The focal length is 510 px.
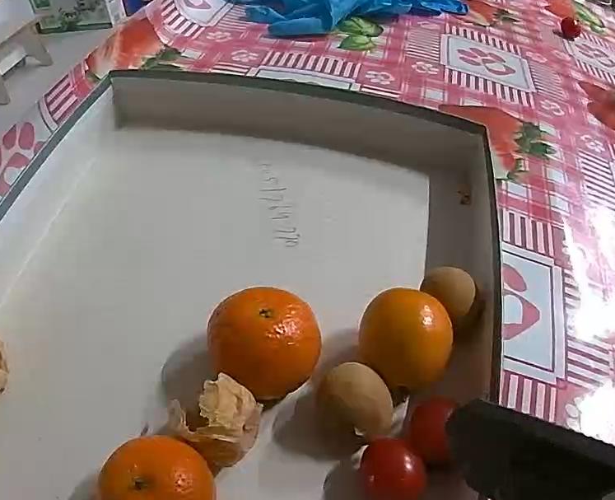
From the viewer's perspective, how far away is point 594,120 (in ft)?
1.119

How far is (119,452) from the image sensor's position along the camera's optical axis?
13.5cm

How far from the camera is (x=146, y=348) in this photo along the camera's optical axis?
0.188 m

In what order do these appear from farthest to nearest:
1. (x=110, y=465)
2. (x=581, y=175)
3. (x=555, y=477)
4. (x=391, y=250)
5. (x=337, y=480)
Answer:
(x=581, y=175)
(x=391, y=250)
(x=337, y=480)
(x=110, y=465)
(x=555, y=477)

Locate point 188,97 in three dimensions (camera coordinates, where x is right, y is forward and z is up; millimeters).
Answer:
(-62, 272, 87)

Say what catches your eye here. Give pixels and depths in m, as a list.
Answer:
- white tray (62,170): 0.238 m

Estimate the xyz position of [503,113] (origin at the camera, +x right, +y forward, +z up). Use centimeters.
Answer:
(13.6, 32.5, 9.9)

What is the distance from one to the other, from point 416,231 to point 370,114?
0.221ft

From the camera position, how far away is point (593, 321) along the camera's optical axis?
0.217 metres

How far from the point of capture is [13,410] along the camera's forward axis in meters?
0.166

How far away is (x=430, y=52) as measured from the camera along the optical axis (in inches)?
14.73

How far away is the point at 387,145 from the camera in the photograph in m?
0.268

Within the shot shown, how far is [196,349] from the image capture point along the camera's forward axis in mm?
189

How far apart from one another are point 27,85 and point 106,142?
1.445 meters

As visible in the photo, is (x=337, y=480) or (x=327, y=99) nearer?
(x=337, y=480)

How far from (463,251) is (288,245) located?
0.081 metres

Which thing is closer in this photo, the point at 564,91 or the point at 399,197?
the point at 399,197

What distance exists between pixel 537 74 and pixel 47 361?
0.405 meters
